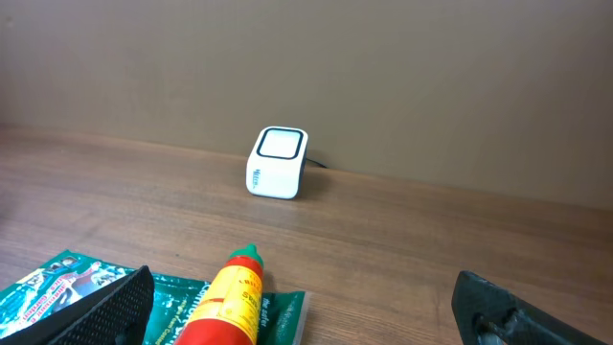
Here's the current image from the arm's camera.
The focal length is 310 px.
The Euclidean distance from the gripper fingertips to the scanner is 0.417 meters.
